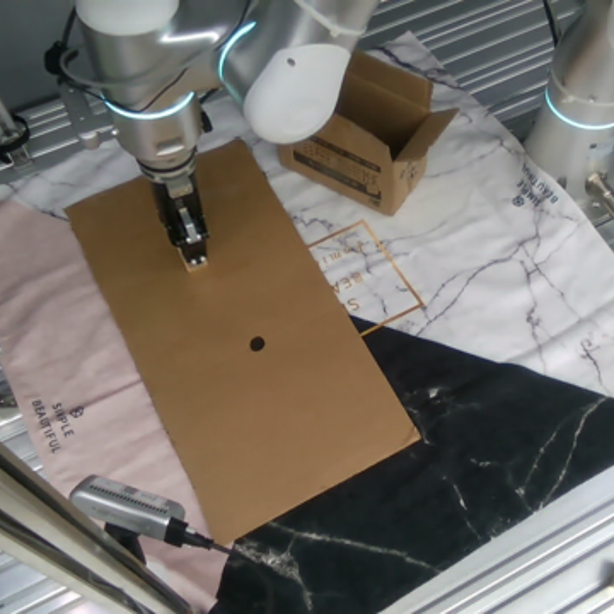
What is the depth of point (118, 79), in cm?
78.6
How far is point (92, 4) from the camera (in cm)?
71.2
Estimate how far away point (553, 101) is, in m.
1.091
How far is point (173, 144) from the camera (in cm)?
87.5
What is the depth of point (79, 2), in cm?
72.0
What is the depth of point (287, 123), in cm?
77.6
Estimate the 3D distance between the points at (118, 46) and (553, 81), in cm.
58.4
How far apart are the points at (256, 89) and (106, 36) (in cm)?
14.8
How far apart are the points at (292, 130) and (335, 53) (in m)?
0.091
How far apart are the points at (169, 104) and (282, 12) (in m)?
0.181
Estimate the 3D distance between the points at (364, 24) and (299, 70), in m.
0.074
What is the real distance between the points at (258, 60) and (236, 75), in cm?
3.4
